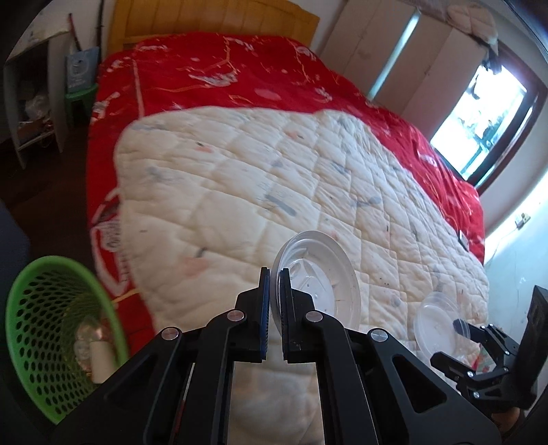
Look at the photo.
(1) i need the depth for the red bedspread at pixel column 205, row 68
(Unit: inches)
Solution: around 24.4 in
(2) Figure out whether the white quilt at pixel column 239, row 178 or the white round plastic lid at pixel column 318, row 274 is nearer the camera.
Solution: the white round plastic lid
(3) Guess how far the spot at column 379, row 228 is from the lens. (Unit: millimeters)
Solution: around 330 mm
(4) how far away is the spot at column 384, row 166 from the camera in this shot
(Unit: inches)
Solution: around 21.6 in
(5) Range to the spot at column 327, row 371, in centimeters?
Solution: around 5.0 cm
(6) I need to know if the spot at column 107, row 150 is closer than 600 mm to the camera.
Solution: yes
